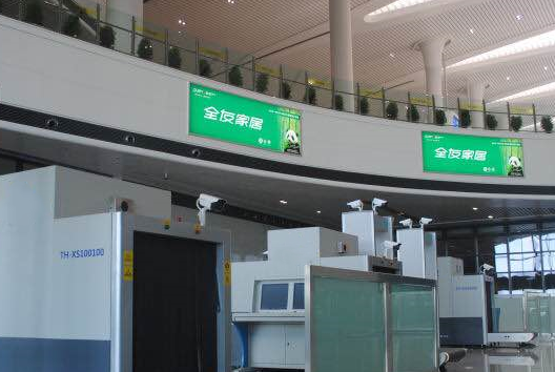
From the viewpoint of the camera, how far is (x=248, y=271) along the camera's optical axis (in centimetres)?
960

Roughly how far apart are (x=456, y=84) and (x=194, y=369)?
28.7 meters

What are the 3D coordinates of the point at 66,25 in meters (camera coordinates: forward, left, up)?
(13.33, 4.34, 3.30)

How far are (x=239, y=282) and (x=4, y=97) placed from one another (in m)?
5.85

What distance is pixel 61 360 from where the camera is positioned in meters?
5.34

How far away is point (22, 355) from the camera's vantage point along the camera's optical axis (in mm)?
5607

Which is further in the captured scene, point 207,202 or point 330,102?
point 330,102

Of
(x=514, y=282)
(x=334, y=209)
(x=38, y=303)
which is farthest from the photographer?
(x=514, y=282)

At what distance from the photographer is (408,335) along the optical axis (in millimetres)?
8559

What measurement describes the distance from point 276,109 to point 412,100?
595cm

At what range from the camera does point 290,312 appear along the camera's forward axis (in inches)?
321

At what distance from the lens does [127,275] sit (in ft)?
17.0

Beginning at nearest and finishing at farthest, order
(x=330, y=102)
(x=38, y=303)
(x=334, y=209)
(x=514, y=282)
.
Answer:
(x=38, y=303), (x=330, y=102), (x=334, y=209), (x=514, y=282)

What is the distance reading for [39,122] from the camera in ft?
40.5

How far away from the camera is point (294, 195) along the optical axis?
20.9 m

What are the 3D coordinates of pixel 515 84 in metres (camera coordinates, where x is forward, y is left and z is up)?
(33.45, -11.80, 5.02)

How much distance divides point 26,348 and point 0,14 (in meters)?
8.48

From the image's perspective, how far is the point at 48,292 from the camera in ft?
18.1

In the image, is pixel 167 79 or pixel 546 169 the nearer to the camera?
pixel 167 79

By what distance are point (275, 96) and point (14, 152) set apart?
702 cm

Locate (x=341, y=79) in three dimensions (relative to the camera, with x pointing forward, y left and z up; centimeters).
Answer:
(2085, -199, 335)

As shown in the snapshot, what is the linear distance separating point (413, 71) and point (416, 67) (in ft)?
1.76

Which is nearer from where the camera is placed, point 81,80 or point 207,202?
point 207,202
